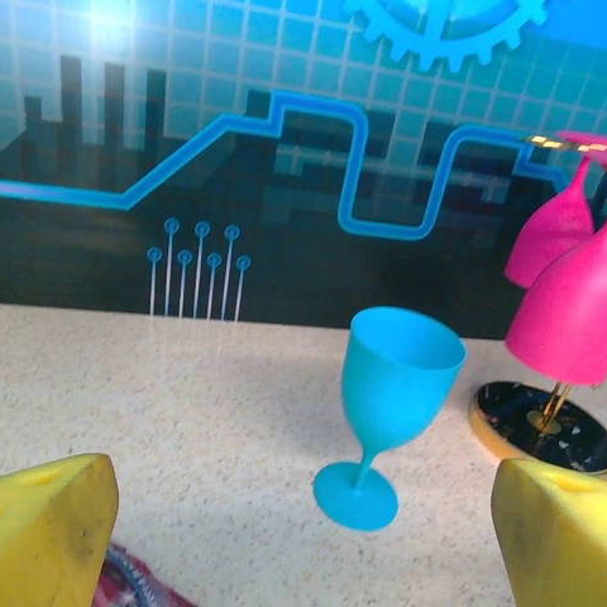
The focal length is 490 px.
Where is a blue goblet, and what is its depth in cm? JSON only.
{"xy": [411, 372], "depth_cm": 32.0}
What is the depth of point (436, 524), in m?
0.42
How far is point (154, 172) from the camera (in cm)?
57.1
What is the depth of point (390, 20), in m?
0.53
